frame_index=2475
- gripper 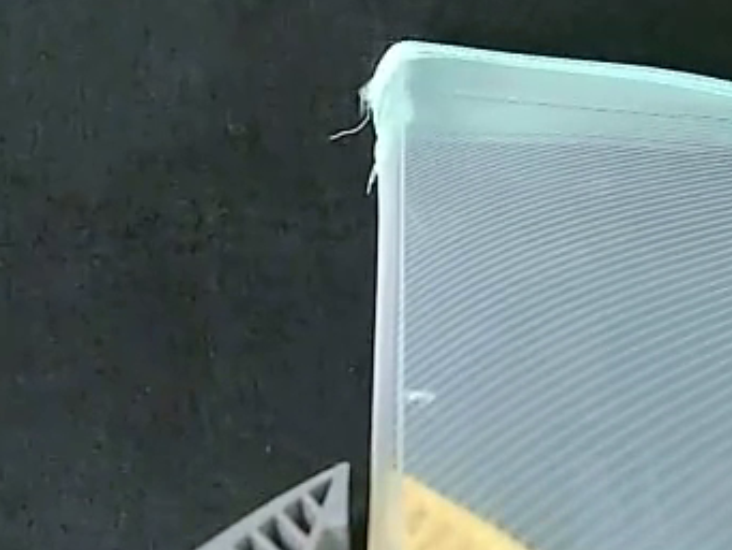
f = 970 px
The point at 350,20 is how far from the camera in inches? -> About 11 in.
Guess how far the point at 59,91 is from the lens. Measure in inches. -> About 12 in.
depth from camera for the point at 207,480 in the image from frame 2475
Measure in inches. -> About 11 in.
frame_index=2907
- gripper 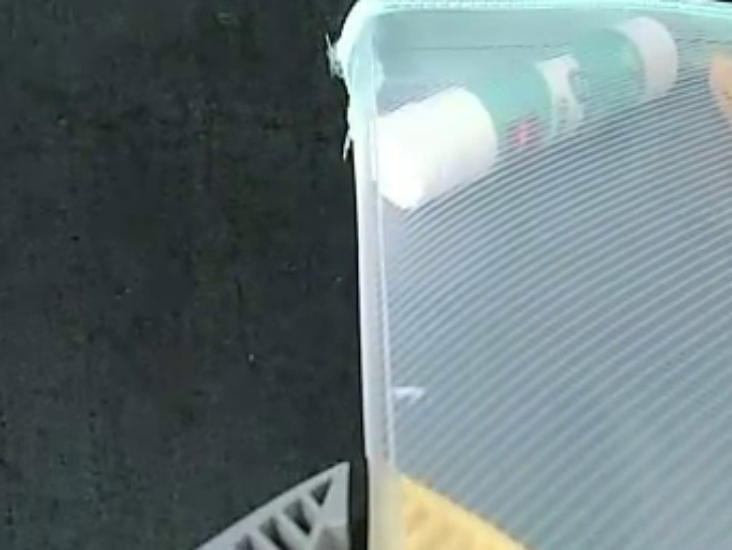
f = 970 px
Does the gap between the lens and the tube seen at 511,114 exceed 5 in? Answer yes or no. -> Yes.
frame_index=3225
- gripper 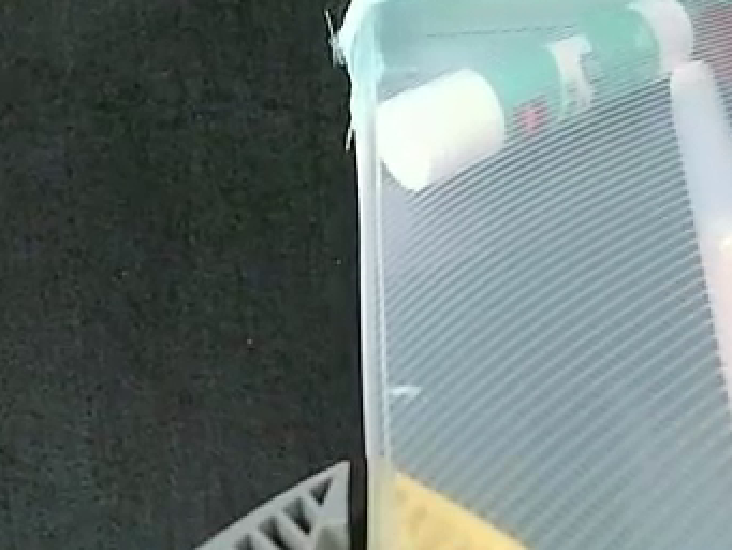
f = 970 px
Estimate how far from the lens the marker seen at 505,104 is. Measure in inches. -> About 10 in.
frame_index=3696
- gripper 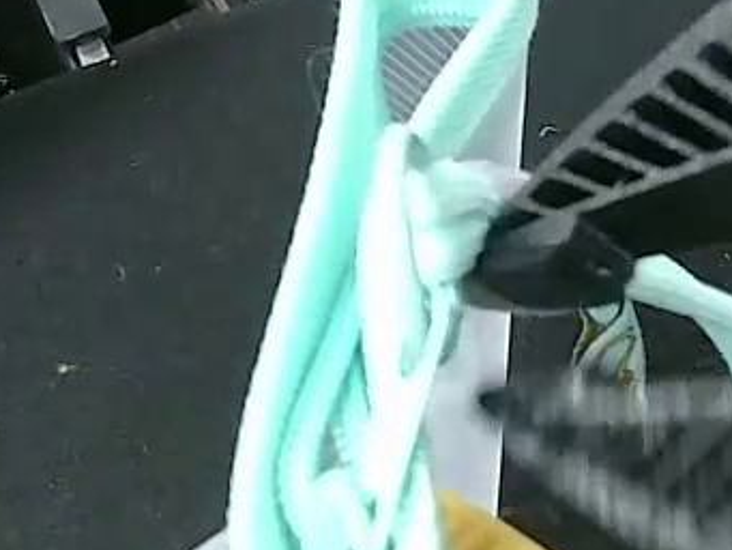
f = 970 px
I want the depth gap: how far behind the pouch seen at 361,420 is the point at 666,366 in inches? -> About 9 in.
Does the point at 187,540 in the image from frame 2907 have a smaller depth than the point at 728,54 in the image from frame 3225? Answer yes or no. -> No.
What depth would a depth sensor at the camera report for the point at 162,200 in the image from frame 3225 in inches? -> About 11 in.
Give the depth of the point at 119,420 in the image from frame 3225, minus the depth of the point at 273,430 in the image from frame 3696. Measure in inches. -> 7 in.
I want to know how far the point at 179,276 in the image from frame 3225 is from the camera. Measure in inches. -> About 11 in.
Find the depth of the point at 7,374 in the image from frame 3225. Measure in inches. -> About 11 in.
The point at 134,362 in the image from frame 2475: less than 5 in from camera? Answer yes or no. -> No.
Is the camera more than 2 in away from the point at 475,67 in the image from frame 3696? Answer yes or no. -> Yes.
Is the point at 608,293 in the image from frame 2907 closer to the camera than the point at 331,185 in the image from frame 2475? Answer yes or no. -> Yes.
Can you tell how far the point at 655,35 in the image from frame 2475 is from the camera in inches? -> About 11 in.
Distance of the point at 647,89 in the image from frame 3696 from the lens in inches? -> About 4 in.
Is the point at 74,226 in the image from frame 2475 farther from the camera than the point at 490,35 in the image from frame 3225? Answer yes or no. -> Yes.
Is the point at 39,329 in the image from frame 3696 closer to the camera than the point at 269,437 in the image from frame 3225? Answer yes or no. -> No.
